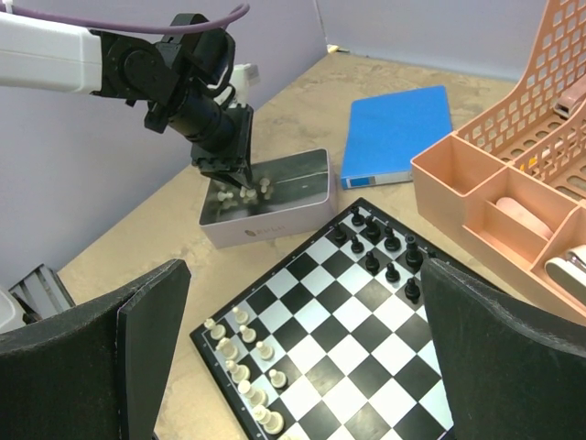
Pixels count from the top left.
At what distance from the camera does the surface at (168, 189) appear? The depth is 72.9 centimeters.
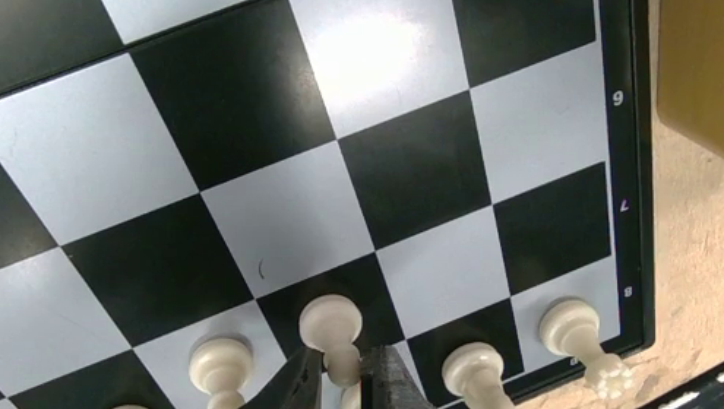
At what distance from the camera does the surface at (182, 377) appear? The depth is 15.8 centimeters.
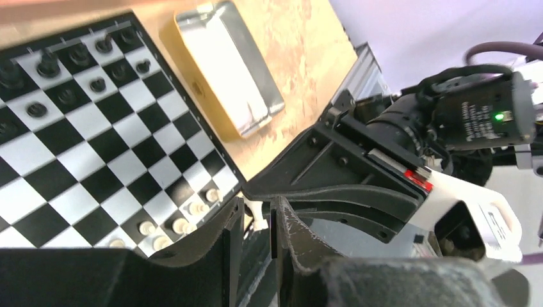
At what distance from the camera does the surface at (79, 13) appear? The depth is 31.2 centimeters.
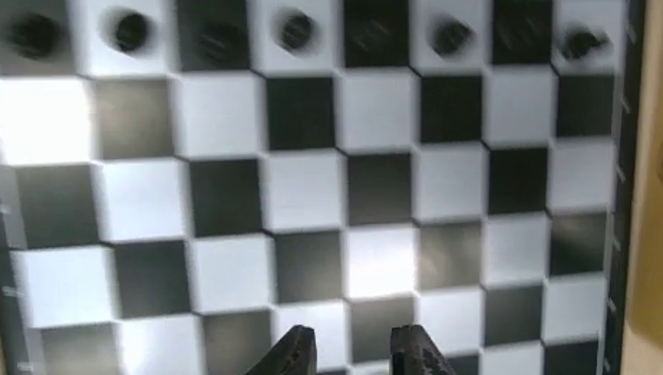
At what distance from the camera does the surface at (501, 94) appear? The depth is 26.1 centimeters.
